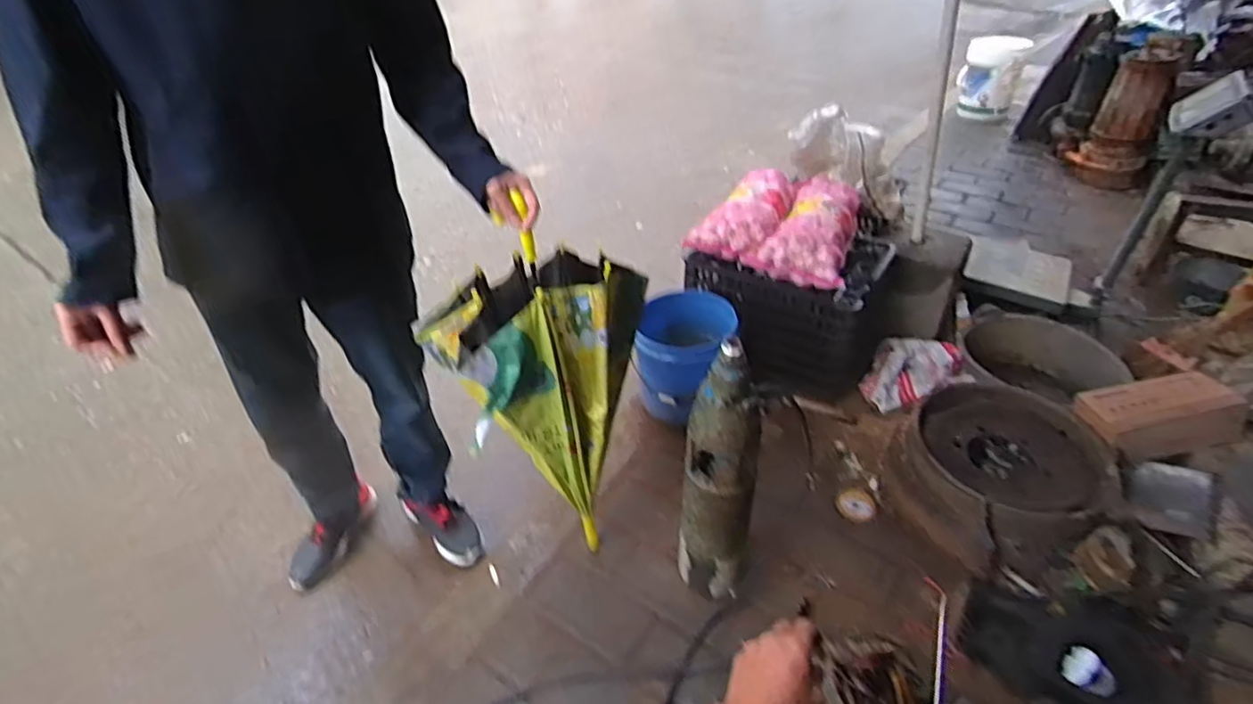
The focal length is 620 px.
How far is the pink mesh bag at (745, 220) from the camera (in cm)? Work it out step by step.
Opposite edges: (786, 175), (707, 254)
True span ~ 30.9 cm
Span in pixels = sqrt((786 - 707)**2 + (254 - 175)**2) = 112 px
Depth = focal length * true span / span in pixels = 620 * 30.9 / 112 = 171.1 cm
